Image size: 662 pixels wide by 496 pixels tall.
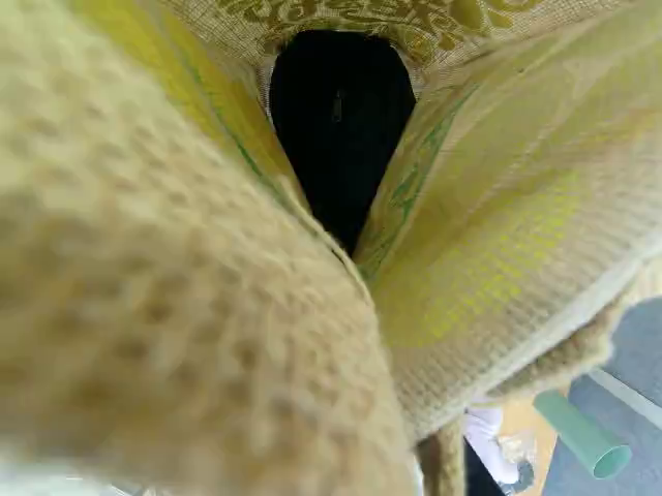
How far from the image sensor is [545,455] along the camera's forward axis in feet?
2.326

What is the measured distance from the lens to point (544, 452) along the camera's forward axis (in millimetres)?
705

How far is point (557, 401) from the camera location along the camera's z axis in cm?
56.7

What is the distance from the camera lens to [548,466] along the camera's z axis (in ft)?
2.379

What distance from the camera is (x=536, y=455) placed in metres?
0.702

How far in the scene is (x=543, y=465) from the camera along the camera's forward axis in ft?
2.365

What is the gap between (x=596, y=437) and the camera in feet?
1.554

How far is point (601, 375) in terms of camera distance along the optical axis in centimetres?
56.1

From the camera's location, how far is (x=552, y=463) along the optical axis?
0.730 meters
